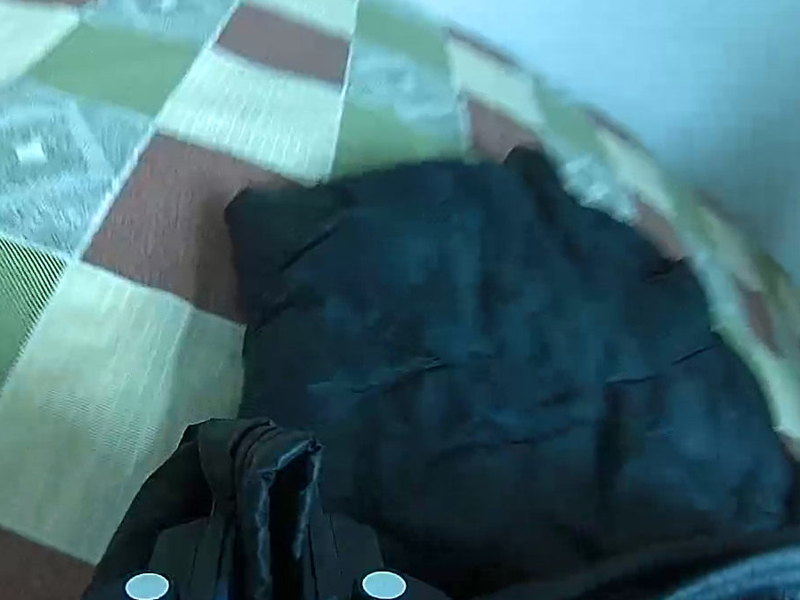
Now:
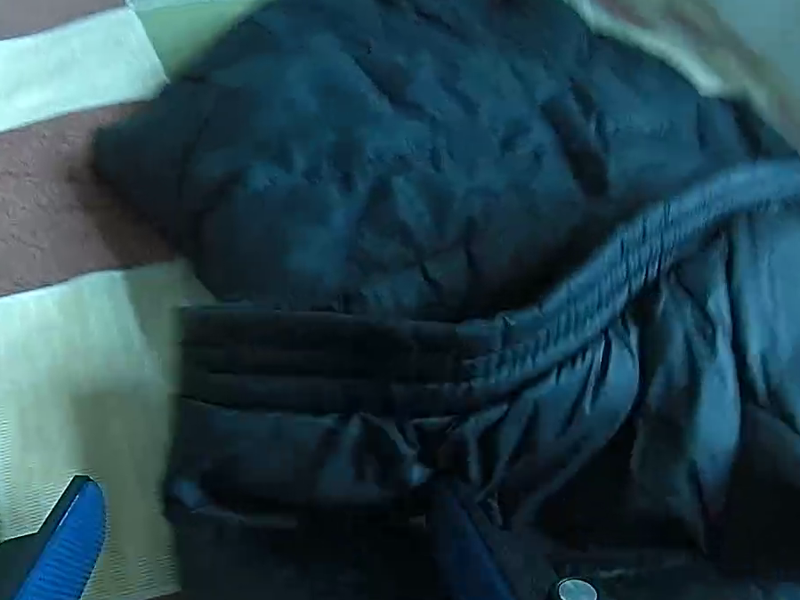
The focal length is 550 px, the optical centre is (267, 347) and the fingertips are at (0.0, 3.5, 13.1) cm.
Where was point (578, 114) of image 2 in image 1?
[638, 407]
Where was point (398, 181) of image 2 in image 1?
[430, 378]
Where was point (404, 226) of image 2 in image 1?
[416, 415]
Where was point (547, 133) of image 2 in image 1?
[597, 411]
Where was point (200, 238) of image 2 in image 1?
[263, 325]
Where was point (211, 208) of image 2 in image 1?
[286, 307]
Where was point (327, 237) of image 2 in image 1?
[351, 385]
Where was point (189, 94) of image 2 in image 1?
[328, 205]
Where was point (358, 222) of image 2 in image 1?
[384, 390]
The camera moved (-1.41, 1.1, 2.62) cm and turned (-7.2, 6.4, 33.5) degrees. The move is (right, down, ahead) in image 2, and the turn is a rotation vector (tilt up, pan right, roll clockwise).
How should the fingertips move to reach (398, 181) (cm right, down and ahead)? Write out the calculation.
In image 1: (430, 378)
Lens distortion: small
With the camera's turn undone = (430, 378) rotated by (7.2, -6.4, -33.5) degrees = (340, 236)
Parallax in x = 340 − 398 = -58 px
Pixels from centre = 340 − 267 = 73 px
Depth = (focal length × move right − pixels from centre × move ahead) ÷ parallax = (550 × (-1.41) − 73 × 2.62) ÷ (-58) = (-775.5 − 191.26) ÷ (-58) = -966.76 ÷ (-58) = 16.7 cm
Right of the camera ≈ 4.2 cm
Down from the camera ≈ -5.3 cm
From the fingertips = (right, down, depth) − fingertips = (4.2, -5.3, 16.7) − (0.0, 3.5, 13.1) = (4.2, -8.8, 3.6) cm
Between the fingers? no
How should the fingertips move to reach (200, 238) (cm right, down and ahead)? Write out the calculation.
In image 1: (263, 325)
Lens distortion: small
With the camera's turn undone = (263, 325) rotated by (7.2, -6.4, -33.5) degrees = (173, 282)
Parallax in y = 282 − 238 = 44 px
Pixels from centre = 282 − 347 = -65 px
Depth = (focal length × move down − pixels from centre × move ahead) ÷ parallax = (550 × 1.1 − (-65) × 2.62) ÷ 44 = (605 − (-170.3)) ÷ 44 = 775.3 ÷ 44 = 17.6 cm
Right of the camera = (x − centre x) × depth ÷ focal length = (200 − 267) × 17.6 ÷ 550 = -2.1 cm
Down from the camera = (y − centre y) × depth ÷ focal length = (238 − 347) × 17.6 ÷ 550 = -3.5 cm
From the fingertips = (right, down, depth) − fingertips = (-2.1, -3.5, 17.6) − (0.0, 3.5, 13.1) = (-2.1, -7.0, 4.5) cm
Between the fingers? no
